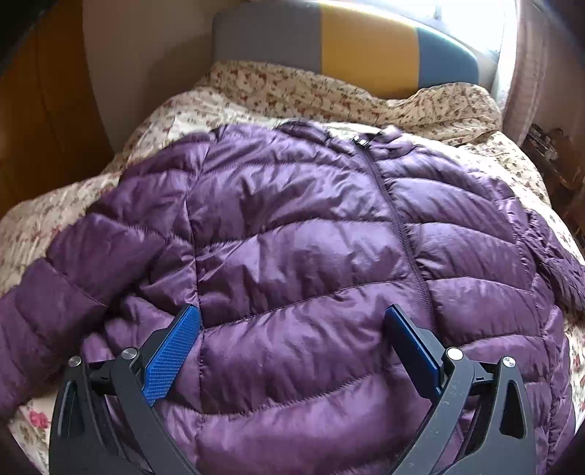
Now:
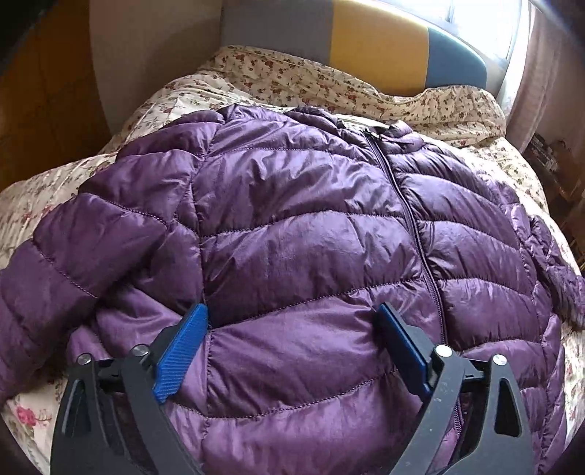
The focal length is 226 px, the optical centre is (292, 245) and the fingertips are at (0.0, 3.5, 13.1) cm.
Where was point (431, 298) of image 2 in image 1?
[420, 298]
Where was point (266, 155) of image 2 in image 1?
[255, 171]
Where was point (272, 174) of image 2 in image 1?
[260, 188]
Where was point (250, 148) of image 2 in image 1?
[240, 165]
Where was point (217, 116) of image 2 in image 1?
[210, 136]
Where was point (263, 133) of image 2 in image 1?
[252, 150]
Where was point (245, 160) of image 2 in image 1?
[235, 177]
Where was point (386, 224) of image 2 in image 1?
[373, 228]
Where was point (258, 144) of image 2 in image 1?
[247, 161]
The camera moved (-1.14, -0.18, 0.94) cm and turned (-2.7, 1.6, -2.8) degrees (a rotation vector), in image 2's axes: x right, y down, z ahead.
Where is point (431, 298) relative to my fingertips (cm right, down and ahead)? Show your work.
Match in image 1: (420, 298)
Lens distortion: too large to triangulate
Depth by eye ≈ 12.3 cm
Right of the camera ≈ 9.0 cm
Down from the camera ≈ 3.5 cm
From the fingertips = (right, down, depth) − fingertips = (9.0, 3.5, 12.3) − (0.0, 3.5, 13.1) = (9.0, 0.0, -0.8) cm
Between the fingers? no
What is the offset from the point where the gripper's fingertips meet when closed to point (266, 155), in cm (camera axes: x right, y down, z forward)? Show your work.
Match in image 1: (255, 171)
Lens distortion: small
Without the rotation = (255, 171) rotated by (2.7, -1.6, 2.8) degrees = (252, 157)
Parallax in x = 252 − 266 = -14 px
Pixels from centre = 252 − 292 = -40 px
Depth = (focal length × move right − pixels from centre × move ahead) ÷ parallax = (226 × (-1.14) − (-40) × 0.94) ÷ (-14) = (-257.64 − (-37.6)) ÷ (-14) = -220.04 ÷ (-14) = 15.7 cm
Right of the camera ≈ -1.9 cm
Down from the camera ≈ -6.6 cm
From the fingertips = (right, down, depth) − fingertips = (-1.9, -6.6, 15.7) − (0.0, 3.5, 13.1) = (-1.9, -10.1, 2.6) cm
Between the fingers? no
